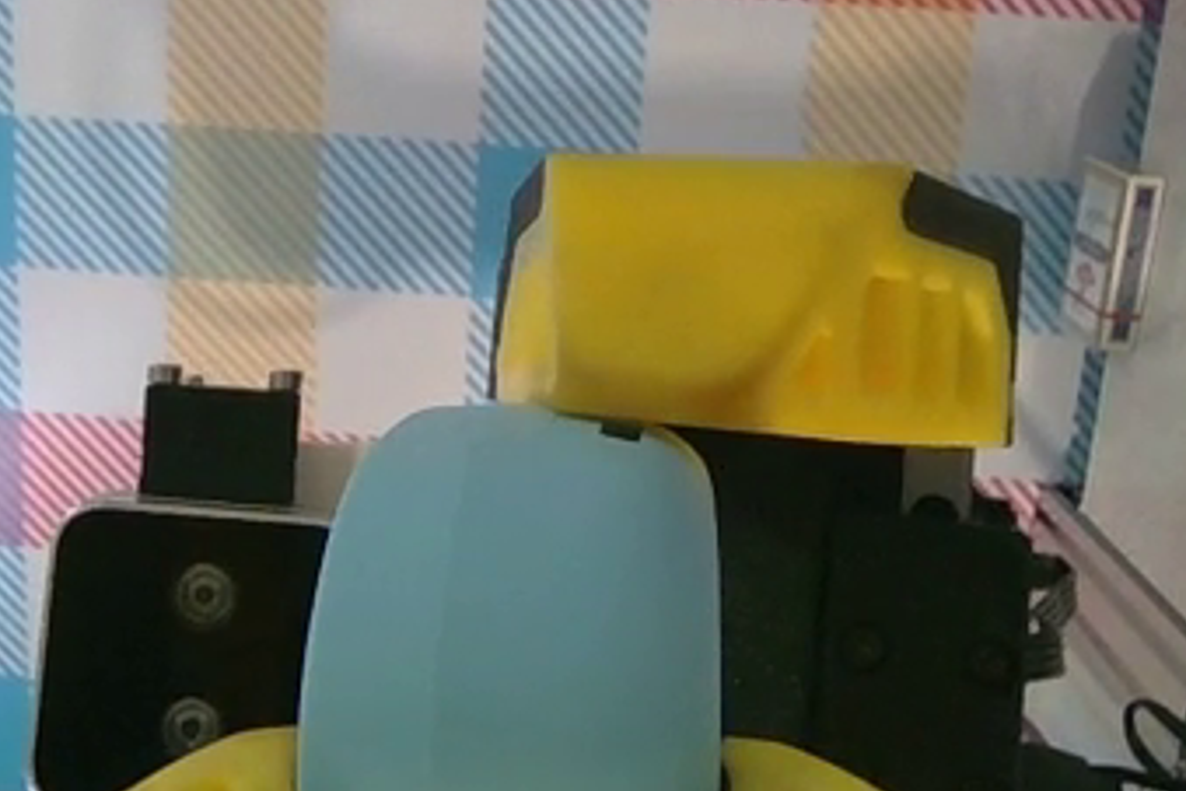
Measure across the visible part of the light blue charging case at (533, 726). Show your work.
Real span ≈ 2.7 cm
Opposite edges: (302, 726), (718, 726)
Span in the image = 718 − 302 = 416 px
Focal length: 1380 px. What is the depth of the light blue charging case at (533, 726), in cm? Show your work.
Depth = focal length × real span ÷ span in the image = 1380 × 2.7 ÷ 416 = 9.0 cm
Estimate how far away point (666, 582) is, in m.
0.09
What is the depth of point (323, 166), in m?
0.77
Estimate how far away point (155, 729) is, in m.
0.18
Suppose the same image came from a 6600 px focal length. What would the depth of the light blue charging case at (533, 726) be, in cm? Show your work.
Depth = focal length × real span ÷ span in the image = 6600 × 2.7 ÷ 416 = 42.8 cm
